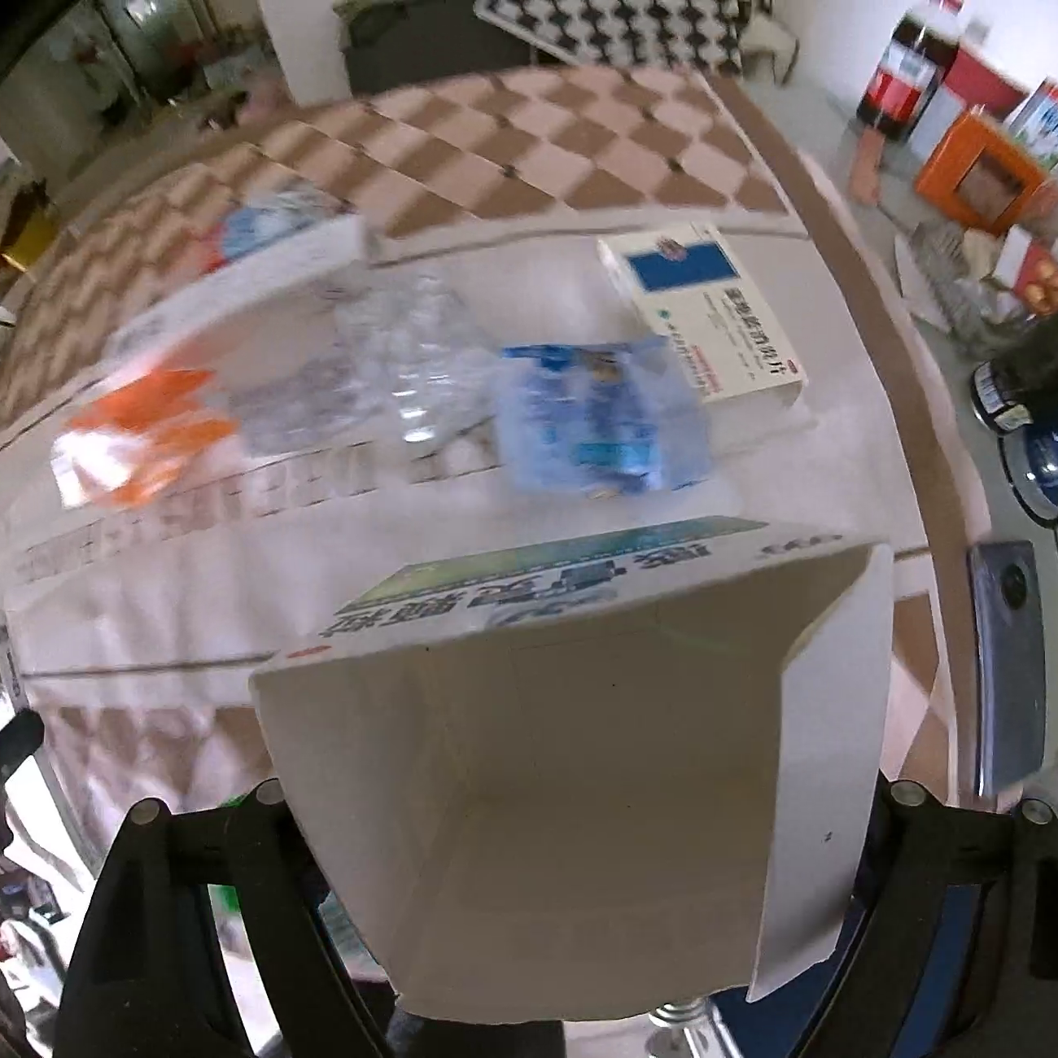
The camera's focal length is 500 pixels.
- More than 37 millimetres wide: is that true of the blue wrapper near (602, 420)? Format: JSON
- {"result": true}
